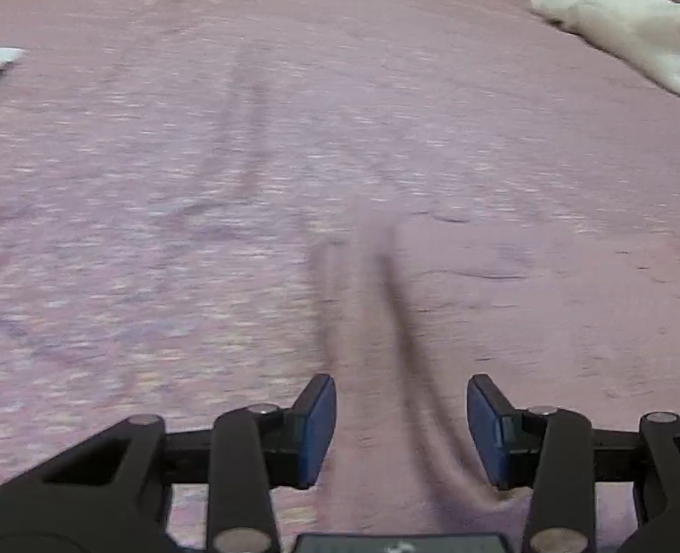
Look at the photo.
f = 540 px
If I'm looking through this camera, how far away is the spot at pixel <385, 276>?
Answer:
Around 0.320 meters
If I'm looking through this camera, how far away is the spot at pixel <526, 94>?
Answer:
Around 0.624 meters
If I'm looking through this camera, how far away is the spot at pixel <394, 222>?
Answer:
Around 0.360 meters
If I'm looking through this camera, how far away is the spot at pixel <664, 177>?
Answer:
Around 0.539 meters
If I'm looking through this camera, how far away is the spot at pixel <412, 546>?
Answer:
Around 0.062 meters
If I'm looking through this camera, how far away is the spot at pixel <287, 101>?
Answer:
Around 0.467 meters
